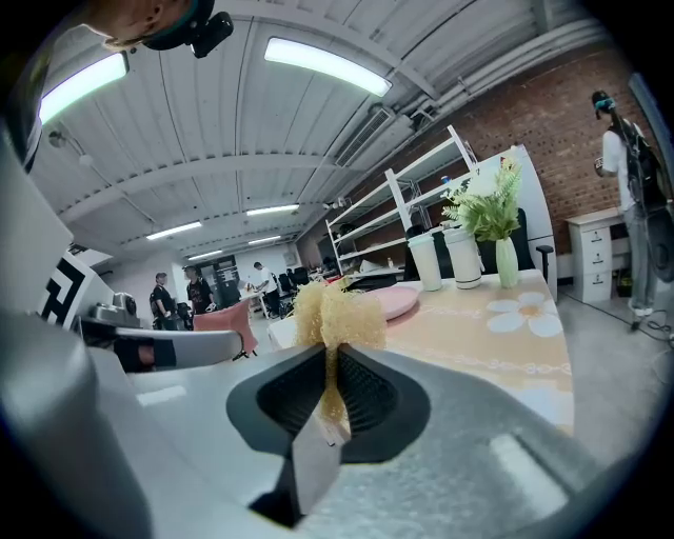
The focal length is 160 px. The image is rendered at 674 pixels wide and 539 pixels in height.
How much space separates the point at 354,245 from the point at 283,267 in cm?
264.2

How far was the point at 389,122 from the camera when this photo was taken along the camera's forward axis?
170.5 centimetres

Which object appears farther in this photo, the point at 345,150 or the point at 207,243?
the point at 207,243

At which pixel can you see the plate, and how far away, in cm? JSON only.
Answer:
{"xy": [395, 302], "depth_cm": 47.5}

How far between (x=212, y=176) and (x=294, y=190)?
5.997 ft

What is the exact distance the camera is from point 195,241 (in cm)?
406.4

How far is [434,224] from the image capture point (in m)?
2.190

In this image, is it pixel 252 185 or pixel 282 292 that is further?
pixel 282 292

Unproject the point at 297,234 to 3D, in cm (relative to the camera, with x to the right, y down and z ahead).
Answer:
(-118.2, -105.6, 529.1)

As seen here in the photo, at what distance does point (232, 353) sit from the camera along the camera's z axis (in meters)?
0.115

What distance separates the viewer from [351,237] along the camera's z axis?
140.18 inches

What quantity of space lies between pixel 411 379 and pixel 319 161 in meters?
3.167

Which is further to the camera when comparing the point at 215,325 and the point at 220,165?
the point at 220,165

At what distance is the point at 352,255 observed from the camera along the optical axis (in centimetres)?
325.4

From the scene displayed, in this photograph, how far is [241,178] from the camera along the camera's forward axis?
2472 millimetres

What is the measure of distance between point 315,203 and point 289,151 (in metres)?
2.270

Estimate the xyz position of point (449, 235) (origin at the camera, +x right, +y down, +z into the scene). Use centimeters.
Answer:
(33.5, -8.6, 39.4)

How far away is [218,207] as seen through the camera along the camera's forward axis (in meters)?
3.067
